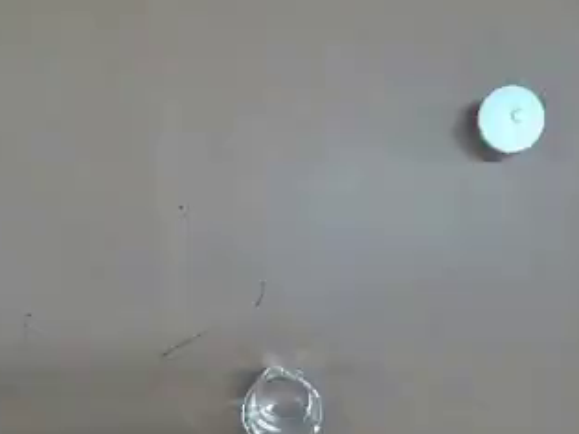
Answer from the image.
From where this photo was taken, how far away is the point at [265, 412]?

Somewhere near 58.3cm.

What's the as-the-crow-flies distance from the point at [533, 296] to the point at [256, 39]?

I'd say 31.5cm.

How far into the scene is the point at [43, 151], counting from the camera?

It's about 59.6cm away.

